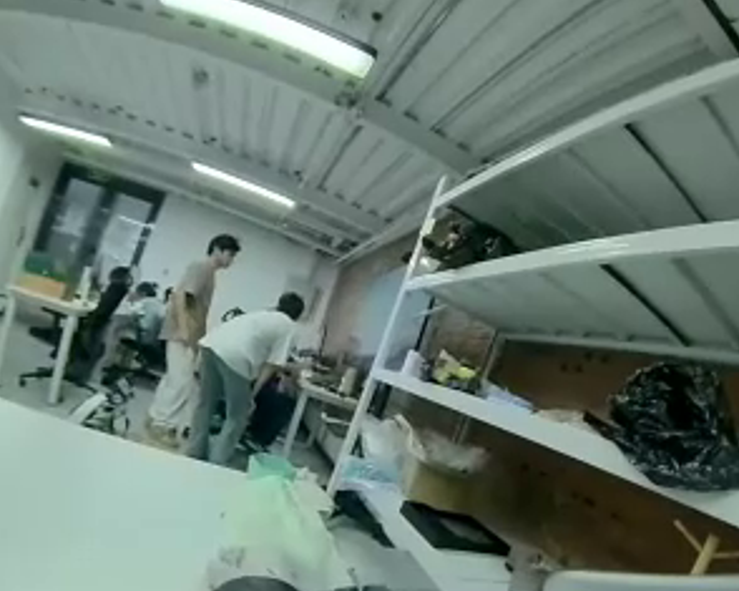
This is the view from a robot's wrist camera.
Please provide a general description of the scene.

The photo shows an indoor workspace with a ribbed ceiling and long ceiling lights. Two people stand near a table, one of them bending forward, while others are seated in the background. A white shelving unit holding bags and assorted items occupies the right side.

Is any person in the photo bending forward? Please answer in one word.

Yes

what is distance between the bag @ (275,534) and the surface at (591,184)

Close to 1.41 meters.

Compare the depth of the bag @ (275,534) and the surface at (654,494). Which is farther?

The surface at (654,494), I'd say.

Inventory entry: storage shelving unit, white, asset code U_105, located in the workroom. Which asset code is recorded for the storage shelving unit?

The recorded asset code is U_105.

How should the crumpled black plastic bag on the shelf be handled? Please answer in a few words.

Grip the gathered plastic gently; avoid tearing.

